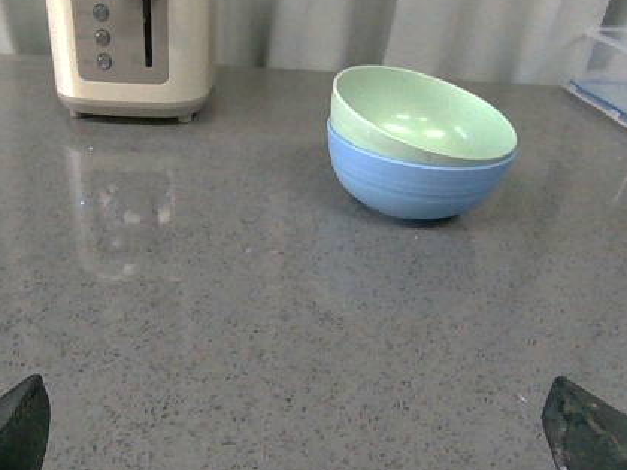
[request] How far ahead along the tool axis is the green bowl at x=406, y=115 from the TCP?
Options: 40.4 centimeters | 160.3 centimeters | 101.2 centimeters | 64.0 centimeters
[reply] 40.4 centimeters
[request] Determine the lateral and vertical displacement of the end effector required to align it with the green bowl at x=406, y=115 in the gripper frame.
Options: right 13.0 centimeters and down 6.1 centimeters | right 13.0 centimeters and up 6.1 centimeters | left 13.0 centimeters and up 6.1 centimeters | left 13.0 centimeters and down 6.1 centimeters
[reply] right 13.0 centimeters and down 6.1 centimeters
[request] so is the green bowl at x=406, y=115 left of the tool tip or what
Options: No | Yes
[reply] No
